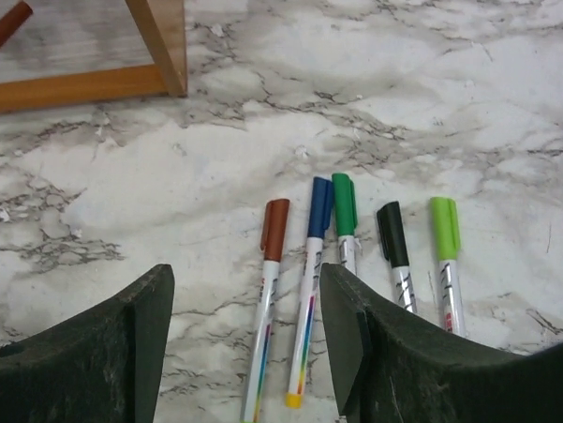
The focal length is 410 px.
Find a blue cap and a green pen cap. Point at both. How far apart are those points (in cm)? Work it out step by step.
Blue cap: at (322, 186), depth ≈ 26.3 cm
Green pen cap: at (443, 204), depth ≈ 25.6 cm
Gap in the image plane ≈ 7.7 cm
Depth gap = 26.3 - 25.6 = 0.7 cm
Total distance = √(gap in the image plane² + depth gap²) = √(7.7² + 0.7²) = 7.7 cm
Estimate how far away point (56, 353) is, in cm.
7.0
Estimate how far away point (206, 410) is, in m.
0.237
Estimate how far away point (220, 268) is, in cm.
26.0
